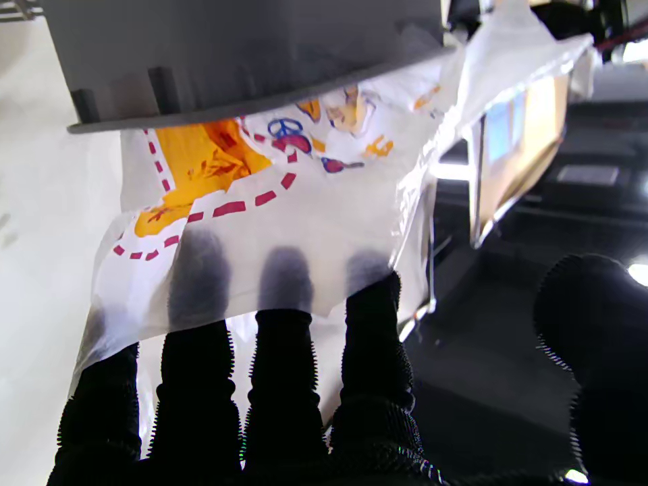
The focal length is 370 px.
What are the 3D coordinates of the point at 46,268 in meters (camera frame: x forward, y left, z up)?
(0.377, 0.305, -0.029)

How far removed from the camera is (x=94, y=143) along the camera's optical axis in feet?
1.341

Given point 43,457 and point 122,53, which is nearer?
point 122,53

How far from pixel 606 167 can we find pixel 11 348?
13.207ft

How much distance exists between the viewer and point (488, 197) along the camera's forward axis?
6.140ft

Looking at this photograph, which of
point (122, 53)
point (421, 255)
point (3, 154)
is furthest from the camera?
point (421, 255)

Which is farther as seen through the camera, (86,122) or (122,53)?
(86,122)

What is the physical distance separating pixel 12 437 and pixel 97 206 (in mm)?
266

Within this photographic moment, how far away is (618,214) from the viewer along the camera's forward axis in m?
3.107

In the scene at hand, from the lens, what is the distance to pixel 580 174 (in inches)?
131.73

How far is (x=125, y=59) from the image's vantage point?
0.156m

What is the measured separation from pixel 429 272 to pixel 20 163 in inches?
48.66

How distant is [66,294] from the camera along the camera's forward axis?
391 millimetres

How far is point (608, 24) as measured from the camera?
1.108 ft

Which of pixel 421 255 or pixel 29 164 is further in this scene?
pixel 421 255

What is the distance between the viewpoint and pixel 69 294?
395 millimetres

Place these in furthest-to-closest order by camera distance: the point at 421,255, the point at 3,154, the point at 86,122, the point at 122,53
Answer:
1. the point at 421,255
2. the point at 3,154
3. the point at 86,122
4. the point at 122,53

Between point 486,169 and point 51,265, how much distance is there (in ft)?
5.943

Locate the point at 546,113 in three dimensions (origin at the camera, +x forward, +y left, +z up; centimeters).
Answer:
(226.8, -127.8, 75.4)

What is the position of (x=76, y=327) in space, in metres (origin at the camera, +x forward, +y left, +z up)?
(0.401, 0.288, -0.098)

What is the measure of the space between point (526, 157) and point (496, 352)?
1341 millimetres

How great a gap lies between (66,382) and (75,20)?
0.393 meters

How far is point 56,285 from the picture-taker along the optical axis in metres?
0.384
